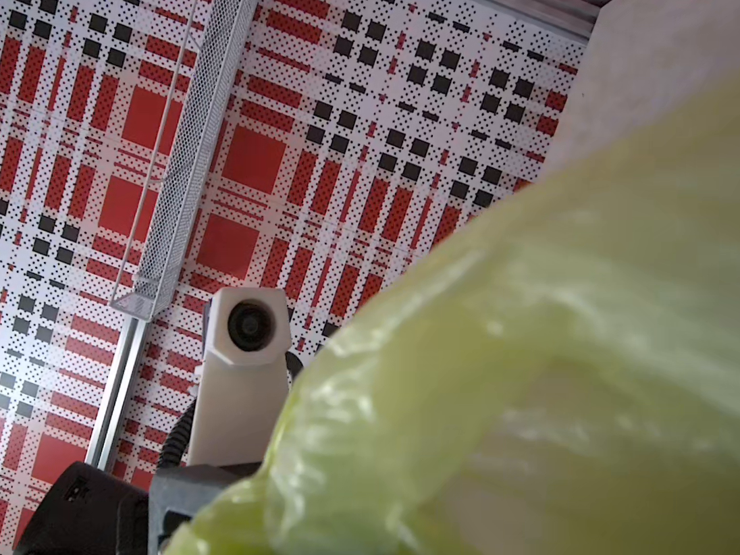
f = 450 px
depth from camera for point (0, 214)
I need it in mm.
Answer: About 562 mm.
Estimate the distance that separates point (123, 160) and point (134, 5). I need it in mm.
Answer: Best guess: 185 mm.
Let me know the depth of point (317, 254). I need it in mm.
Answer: The depth is 615 mm.
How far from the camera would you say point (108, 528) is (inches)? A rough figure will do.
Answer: Maybe 8 in.
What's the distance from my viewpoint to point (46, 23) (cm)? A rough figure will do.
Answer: The camera is 54 cm from point (46, 23).
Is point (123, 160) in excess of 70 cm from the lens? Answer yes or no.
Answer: no
